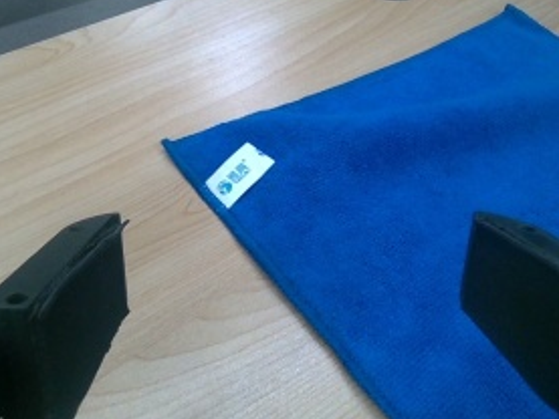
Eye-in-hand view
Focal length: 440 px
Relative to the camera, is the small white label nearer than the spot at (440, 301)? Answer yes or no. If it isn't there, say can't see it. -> No.
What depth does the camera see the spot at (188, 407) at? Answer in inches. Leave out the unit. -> 6.5
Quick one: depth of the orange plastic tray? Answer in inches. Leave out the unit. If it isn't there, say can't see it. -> can't see it
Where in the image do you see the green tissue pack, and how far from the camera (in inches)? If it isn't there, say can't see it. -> can't see it
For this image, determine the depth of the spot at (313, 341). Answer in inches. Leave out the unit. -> 7.3
